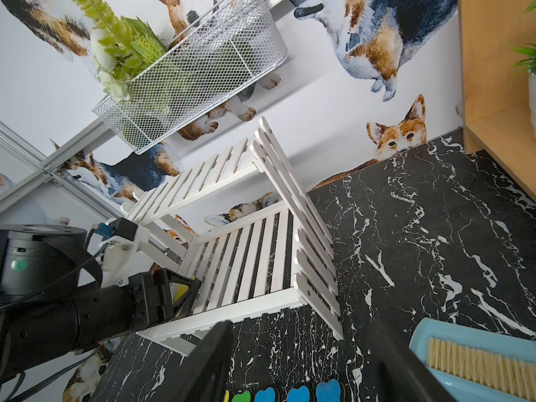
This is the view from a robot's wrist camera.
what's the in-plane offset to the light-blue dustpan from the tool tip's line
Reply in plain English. It needs 25.1 centimeters right and 17.6 centimeters down.
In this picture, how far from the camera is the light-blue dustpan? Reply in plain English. 27.0 centimeters, roughly.
